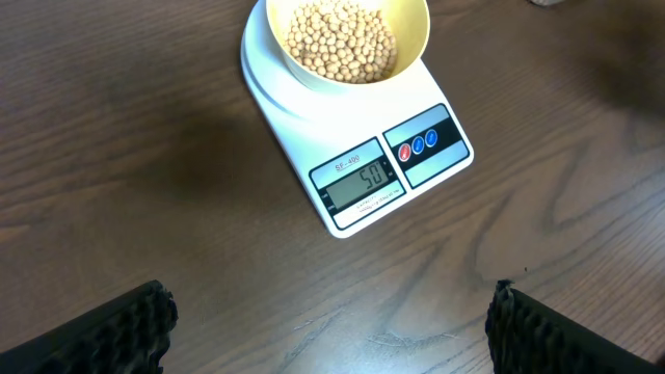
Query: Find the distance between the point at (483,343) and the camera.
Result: 11 in.
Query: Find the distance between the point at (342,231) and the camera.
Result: 11 in.
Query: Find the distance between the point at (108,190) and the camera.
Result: 11 in.
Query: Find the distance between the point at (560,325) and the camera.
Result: 3 in.
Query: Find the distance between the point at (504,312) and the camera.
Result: 4 in.
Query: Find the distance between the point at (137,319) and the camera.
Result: 3 in.
